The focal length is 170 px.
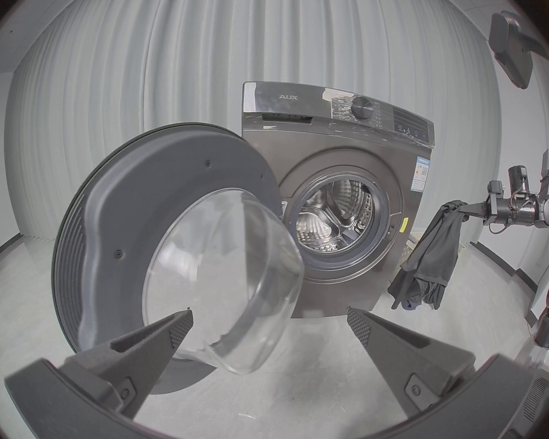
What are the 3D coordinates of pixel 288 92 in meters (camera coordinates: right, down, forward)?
(0.036, -0.304, 0.341)

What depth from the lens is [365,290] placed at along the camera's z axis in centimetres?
60.1

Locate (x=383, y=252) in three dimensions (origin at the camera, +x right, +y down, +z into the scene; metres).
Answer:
(0.398, 0.116, 0.535)

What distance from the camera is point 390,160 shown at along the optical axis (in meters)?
0.41

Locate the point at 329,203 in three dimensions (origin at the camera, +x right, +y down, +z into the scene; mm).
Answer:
(262, -76, 766)

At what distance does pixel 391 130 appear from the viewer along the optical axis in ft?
1.20

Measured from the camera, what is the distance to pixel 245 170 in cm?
24.5

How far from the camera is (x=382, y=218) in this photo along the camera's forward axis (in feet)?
1.59

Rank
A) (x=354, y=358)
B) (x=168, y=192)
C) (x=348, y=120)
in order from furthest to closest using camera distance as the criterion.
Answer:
(x=354, y=358), (x=348, y=120), (x=168, y=192)

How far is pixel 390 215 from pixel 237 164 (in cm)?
51.1

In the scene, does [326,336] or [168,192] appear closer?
[168,192]

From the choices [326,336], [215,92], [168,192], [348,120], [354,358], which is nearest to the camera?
[168,192]

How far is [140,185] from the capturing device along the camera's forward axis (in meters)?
0.11

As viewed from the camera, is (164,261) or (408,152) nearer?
(164,261)

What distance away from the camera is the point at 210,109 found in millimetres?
756

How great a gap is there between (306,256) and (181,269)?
0.44m

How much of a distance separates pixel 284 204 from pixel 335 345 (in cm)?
59.7

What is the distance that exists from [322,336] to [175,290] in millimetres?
678

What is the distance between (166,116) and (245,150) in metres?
0.90

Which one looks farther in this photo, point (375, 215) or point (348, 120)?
point (375, 215)

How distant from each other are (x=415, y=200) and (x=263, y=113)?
53.8cm

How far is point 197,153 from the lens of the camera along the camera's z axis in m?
0.16

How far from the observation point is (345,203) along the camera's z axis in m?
0.78
